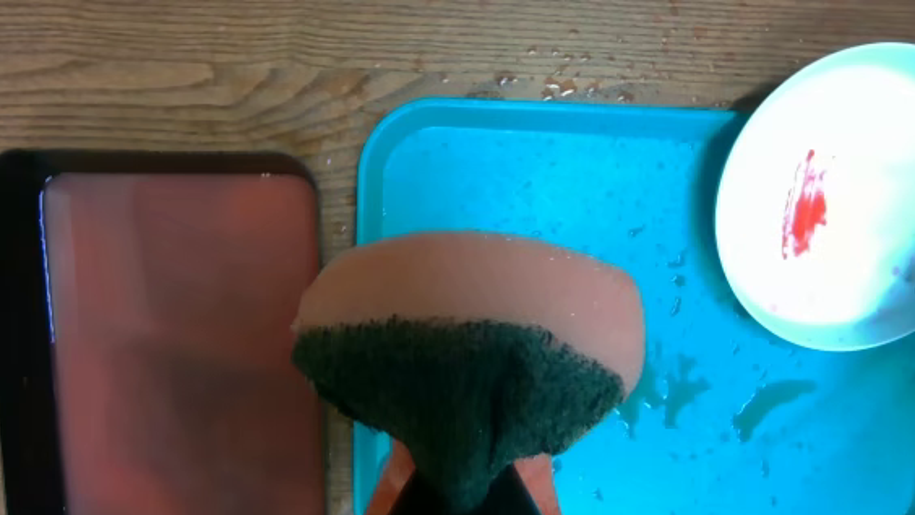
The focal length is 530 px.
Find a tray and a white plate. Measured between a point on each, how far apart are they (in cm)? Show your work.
Tray: at (773, 457), depth ≈ 37.0 cm
White plate: at (847, 200), depth ≈ 34.1 cm
Gap in the image plane ≈ 17.9 cm
Depth gap = 37.0 - 34.1 = 2.9 cm
Distance = sqrt(gap in the image plane^2 + depth gap^2) = sqrt(17.9^2 + 2.9^2) = 18.1 cm
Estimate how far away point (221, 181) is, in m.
0.328
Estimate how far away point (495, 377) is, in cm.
7.3
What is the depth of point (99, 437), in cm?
34.2
